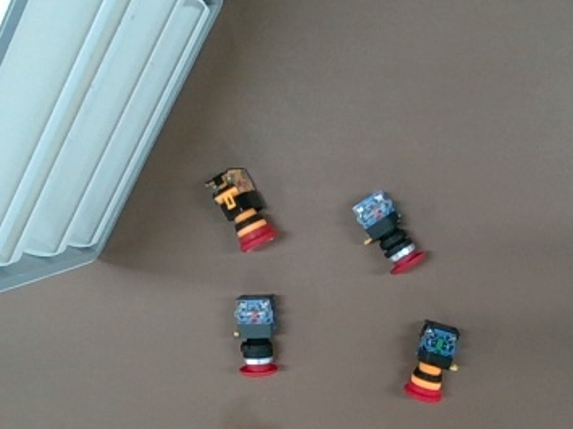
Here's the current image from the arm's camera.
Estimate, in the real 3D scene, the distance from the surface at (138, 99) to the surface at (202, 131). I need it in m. approx. 0.078 m
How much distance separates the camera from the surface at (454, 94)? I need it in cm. approx. 58.9 cm
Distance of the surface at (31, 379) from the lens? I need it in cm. approx. 66.9 cm
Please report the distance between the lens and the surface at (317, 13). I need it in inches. approx. 23.7 in
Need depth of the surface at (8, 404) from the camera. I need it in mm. approx. 675 mm
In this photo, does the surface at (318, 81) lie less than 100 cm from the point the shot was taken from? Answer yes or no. yes
